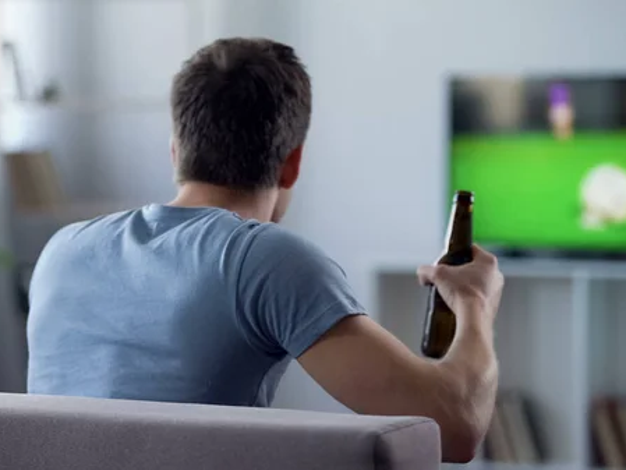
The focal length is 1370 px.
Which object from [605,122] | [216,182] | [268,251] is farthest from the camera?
[605,122]

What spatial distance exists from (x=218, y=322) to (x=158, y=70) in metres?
3.73

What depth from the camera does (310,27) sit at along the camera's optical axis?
197 inches

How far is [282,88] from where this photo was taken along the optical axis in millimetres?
1688

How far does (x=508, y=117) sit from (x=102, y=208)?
149 centimetres

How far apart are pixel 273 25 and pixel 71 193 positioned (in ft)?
3.21

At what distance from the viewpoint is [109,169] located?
16.8ft

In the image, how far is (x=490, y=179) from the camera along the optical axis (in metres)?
4.63

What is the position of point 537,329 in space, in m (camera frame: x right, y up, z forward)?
(0.78, -0.33, 4.79)

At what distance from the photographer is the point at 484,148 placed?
465cm

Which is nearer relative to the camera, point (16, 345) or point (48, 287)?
point (48, 287)

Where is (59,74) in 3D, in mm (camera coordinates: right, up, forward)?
(-923, 583, 4985)

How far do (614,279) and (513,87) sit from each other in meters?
0.74

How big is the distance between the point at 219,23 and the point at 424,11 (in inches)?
28.9

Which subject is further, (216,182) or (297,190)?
(297,190)

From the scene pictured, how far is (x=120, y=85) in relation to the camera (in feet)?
16.6

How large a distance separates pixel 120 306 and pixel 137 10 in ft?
12.1

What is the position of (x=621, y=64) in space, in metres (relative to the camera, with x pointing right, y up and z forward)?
(1.07, 0.59, 4.77)

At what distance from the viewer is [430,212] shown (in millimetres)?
4933

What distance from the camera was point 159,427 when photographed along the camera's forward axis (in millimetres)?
1070

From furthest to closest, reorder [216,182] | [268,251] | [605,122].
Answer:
[605,122] > [216,182] > [268,251]

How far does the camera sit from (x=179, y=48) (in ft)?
16.6
